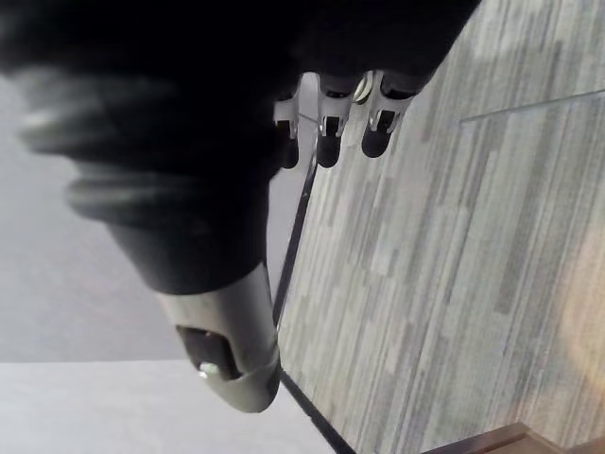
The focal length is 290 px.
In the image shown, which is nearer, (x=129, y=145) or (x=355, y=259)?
(x=129, y=145)

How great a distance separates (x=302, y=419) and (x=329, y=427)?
0.15m

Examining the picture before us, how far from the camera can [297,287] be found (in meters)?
1.23

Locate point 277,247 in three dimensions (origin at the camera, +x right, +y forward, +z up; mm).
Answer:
(-77, 1400, -43)

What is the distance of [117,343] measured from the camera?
1130 millimetres

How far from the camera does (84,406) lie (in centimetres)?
93.3

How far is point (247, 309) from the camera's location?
0.07 meters

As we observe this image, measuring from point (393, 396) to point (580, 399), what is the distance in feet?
1.33

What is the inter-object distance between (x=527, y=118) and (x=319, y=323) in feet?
2.73

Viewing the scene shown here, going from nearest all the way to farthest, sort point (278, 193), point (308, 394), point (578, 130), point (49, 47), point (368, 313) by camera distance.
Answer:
point (49, 47)
point (578, 130)
point (368, 313)
point (308, 394)
point (278, 193)

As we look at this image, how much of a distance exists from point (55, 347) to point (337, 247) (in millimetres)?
1067

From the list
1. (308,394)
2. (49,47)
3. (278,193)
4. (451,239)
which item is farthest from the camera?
(278,193)

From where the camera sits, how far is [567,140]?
531mm

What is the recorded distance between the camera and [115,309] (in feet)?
3.64

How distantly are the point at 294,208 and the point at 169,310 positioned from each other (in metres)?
1.34

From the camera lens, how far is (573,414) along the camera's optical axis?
46.6 cm

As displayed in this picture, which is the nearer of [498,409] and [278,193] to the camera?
[498,409]

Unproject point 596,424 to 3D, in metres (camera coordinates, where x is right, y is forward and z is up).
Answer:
(0.480, 0.439, -0.294)

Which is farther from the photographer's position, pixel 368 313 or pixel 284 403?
pixel 284 403

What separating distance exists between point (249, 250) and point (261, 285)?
0.01 metres

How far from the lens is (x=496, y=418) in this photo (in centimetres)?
56.3

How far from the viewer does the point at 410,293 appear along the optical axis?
76.3cm

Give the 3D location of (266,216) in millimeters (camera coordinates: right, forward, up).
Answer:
(-7, 75, 6)
